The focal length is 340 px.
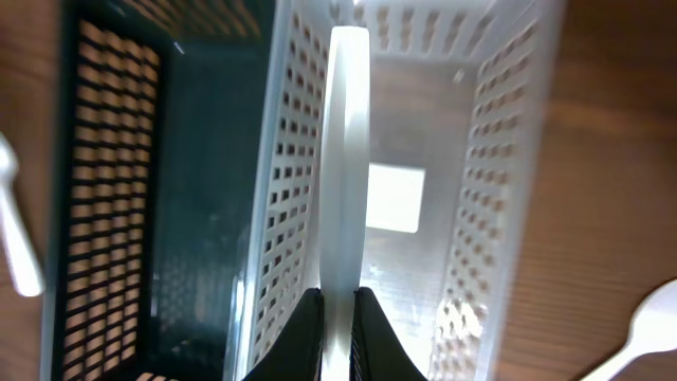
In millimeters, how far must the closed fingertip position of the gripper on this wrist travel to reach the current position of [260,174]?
98

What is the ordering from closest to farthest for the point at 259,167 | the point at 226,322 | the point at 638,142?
the point at 259,167
the point at 638,142
the point at 226,322

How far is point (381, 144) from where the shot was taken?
0.244 meters

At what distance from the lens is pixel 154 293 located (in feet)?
0.933

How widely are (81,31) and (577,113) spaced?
31.2cm

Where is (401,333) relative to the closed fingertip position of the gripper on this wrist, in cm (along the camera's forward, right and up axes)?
(15.8, 4.9, -7.2)

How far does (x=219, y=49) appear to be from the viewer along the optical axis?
10.16 inches

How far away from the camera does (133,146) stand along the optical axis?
0.247 metres

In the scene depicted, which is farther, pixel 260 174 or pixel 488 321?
pixel 488 321

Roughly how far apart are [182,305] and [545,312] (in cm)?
27.7

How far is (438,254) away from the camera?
0.801ft

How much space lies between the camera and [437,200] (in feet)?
0.791

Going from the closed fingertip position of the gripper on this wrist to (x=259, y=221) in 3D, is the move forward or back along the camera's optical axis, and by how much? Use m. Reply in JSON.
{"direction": "forward", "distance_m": 0.083}

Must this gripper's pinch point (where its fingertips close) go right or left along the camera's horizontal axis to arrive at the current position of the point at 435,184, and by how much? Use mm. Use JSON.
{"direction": "right", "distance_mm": 70}

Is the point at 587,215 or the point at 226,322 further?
the point at 226,322

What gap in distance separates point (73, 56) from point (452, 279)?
28.0cm

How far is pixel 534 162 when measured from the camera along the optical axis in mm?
231

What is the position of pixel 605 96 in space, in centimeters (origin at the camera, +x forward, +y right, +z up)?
(22.1, 17.6, 6.0)

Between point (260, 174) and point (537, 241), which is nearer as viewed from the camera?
point (260, 174)

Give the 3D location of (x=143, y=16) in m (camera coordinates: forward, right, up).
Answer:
(0.229, -0.129, 0.116)

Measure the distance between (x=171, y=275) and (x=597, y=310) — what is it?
1.042 feet

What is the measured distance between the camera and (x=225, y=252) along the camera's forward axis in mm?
272

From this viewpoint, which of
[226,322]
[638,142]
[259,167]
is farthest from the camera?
[226,322]

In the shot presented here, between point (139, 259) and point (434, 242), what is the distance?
22.6 cm

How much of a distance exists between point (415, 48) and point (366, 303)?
187 mm

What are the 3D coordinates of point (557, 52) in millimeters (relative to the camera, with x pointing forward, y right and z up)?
(224, 146, 90)

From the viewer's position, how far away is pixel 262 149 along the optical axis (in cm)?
17.3
